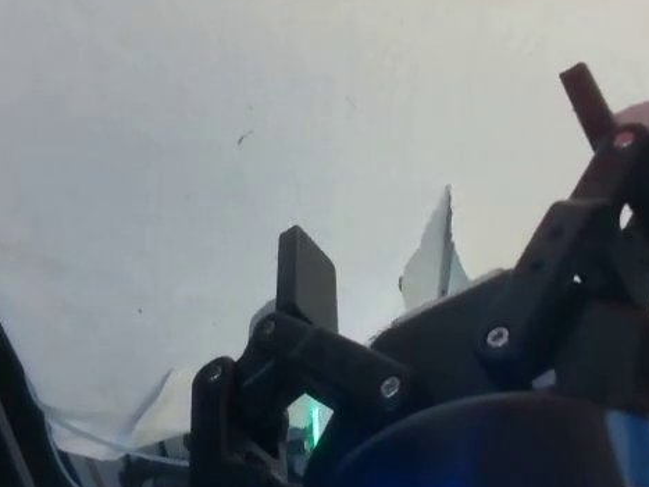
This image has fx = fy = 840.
the point at (564,105) range from camera: 57.8 cm
distance camera to the point at (43,213): 64.6 cm
3D distance between the point at (43,213) and the point at (74,281): 7.7 cm
the point at (2,221) z distance from camera: 65.1 cm
lens-to-point at (127,102) distance: 57.3 cm
depth reading for the point at (57,253): 67.7 cm
Distance (the point at (127,102), the point at (2,221)): 15.9 cm
